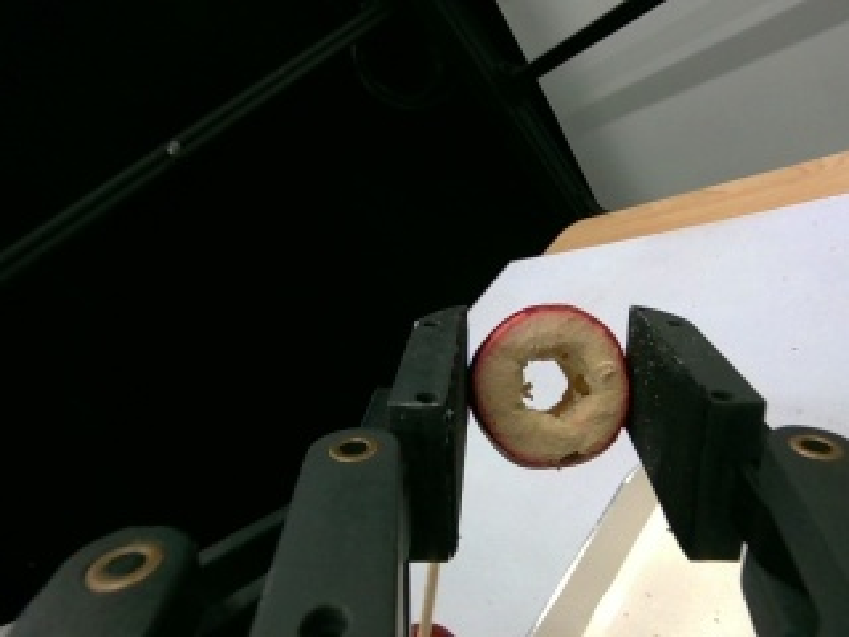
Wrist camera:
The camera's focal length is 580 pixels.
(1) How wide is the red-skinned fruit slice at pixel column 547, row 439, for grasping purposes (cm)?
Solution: 2.2 centimeters
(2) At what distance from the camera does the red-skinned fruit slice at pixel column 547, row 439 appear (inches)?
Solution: 3.2 inches
